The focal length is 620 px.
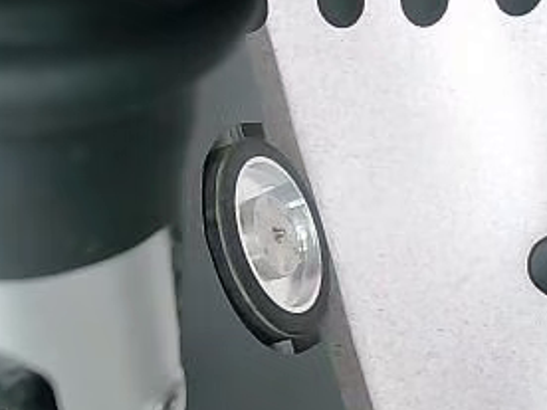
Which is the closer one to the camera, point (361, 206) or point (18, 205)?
point (18, 205)

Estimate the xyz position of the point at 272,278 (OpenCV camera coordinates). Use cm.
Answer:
(0.0, 6.1, 52.9)

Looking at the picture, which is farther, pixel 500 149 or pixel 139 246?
pixel 500 149

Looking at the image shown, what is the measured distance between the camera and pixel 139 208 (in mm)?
84

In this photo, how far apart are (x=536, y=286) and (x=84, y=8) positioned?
546mm

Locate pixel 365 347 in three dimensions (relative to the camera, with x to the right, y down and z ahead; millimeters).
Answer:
(92, 141, 621)

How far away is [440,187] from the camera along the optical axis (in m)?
0.591

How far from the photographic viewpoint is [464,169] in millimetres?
581

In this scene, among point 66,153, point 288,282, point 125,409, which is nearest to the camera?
point 66,153

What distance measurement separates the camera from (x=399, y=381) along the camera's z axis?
607mm

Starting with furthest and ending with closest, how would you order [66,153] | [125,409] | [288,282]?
[288,282] → [125,409] → [66,153]

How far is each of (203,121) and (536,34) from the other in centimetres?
31.7

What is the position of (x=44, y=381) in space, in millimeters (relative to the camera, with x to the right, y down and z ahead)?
(-33, 25, 96)

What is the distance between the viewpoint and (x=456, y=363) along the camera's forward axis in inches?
22.99

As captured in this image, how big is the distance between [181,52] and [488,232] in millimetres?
545

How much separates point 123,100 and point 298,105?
1.948ft

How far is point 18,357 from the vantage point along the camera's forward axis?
94mm

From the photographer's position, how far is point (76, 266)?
0.086m

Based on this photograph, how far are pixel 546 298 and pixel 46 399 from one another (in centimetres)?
53.5

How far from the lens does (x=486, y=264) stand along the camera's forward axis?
57.3cm

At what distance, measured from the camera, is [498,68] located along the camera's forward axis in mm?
568

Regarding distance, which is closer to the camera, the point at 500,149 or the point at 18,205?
the point at 18,205
